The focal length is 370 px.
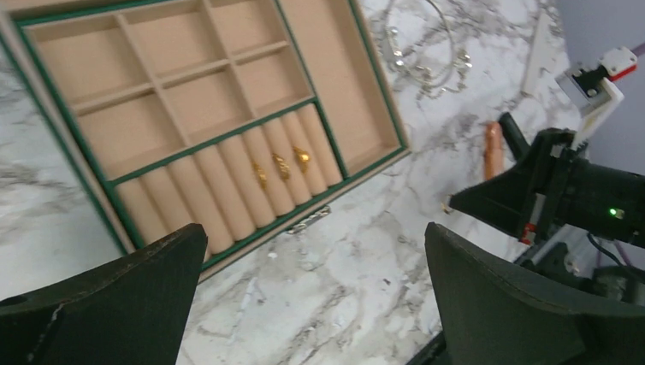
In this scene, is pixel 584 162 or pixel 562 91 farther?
pixel 562 91

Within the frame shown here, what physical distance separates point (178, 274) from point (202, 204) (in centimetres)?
10.8

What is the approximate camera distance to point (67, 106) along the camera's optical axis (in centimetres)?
19.1

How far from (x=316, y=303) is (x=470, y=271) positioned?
249mm

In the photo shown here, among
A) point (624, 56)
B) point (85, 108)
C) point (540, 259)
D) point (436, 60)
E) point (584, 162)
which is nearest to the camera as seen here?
point (85, 108)

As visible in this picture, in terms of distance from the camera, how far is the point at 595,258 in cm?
61.8

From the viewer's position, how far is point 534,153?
317mm

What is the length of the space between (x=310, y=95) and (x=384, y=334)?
25.1cm

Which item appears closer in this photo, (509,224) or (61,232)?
(61,232)

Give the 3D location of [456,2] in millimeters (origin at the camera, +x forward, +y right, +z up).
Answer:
(459, 168, 226)

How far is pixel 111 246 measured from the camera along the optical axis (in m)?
0.247

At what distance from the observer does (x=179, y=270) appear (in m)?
0.123

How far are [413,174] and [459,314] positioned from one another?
0.304 metres

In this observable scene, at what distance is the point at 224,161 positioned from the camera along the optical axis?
238 millimetres

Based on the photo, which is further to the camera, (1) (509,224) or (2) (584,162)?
(1) (509,224)

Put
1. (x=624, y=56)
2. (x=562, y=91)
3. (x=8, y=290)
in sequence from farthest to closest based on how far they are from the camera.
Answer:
(x=562, y=91) > (x=624, y=56) > (x=8, y=290)

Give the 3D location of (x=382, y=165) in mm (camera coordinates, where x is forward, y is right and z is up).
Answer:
(299, 49, 14)

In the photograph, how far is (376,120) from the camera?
319mm

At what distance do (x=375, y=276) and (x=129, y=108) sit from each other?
26.4 centimetres

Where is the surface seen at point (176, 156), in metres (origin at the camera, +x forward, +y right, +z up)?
(0.218, -0.085, 0.015)

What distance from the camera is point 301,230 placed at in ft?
1.066

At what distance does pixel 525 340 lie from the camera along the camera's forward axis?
0.073 m
